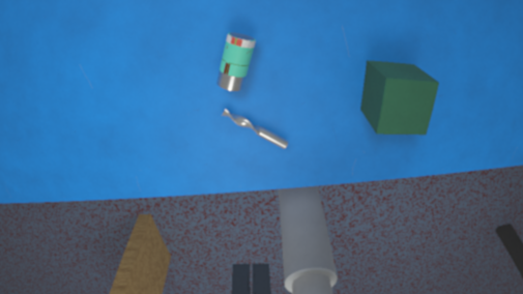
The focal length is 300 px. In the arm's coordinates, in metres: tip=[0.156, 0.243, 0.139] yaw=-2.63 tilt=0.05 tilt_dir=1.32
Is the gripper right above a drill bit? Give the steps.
Drill bit: at (258, 129)
Spot straight below the gripper: (255, 87)
Offset right in the picture ≈ 0.003 m
Offset up in the picture ≈ -0.046 m
Picture right, in the arm's axes = (cos(yaw), sin(yaw)) = (cos(-2.63), sin(-2.63)) = (-0.872, -0.490)
Picture up, in the arm's axes = (-sin(yaw), cos(yaw)) = (0.490, -0.872)
Move = offset right · picture right + offset up · picture up = 0.003 · (-0.872, -0.490) + (-0.046) · (0.490, -0.872) = (-0.025, 0.039) m
New position = tip + move = (0.156, 0.243) + (-0.025, 0.039) = (0.131, 0.282) m
Distance to move = √((-0.025)² + 0.039²) = 0.046 m
Lined up (within 0.02 m)? 0.046 ≥ 0.02, so no
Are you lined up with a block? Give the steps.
Block: at (398, 97)
Spot straight below the gripper: (255, 87)
Offset right in the picture ≈ 0.125 m
Offset up in the picture ≈ 0.016 m (measured in the arm's xy plane; from this camera angle, the point appears below the landing spot)
Picture right, in the arm's axes = (cos(yaw), sin(yaw)) = (cos(-2.63), sin(-2.63)) = (-0.872, -0.490)
Picture up, in the arm's axes = (-sin(yaw), cos(yaw)) = (0.490, -0.872)
Move = offset right · picture right + offset up · picture up = 0.125 · (-0.872, -0.490) + 0.016 · (0.490, -0.872) = (-0.101, -0.075) m
New position = tip + move = (0.156, 0.243) + (-0.101, -0.075) = (0.055, 0.168) m
Distance to move = √((-0.101)² + (-0.075)²) = 0.126 m
Lined up (within 0.02 m)? 0.126 ≥ 0.02, so no
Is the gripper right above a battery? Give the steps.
Battery: at (235, 61)
Spot straight below the gripper: (255, 87)
Offset right in the picture ≈ -0.018 m
Offset up in the picture ≈ 0.034 m
Picture right, in the arm's axes = (cos(yaw), sin(yaw)) = (cos(-2.63), sin(-2.63)) = (-0.872, -0.490)
Picture up, in the arm's axes = (-sin(yaw), cos(yaw)) = (0.490, -0.872)
Move = offset right · picture right + offset up · picture up = -0.018 · (-0.872, -0.490) + 0.034 · (0.490, -0.872) = (0.032, -0.021) m
New position = tip + move = (0.156, 0.243) + (0.032, -0.021) = (0.188, 0.222) m
Distance to move = √(0.032² + (-0.021)²) = 0.038 m
Lined up (within 0.02 m)? 0.038 ≥ 0.02, so no
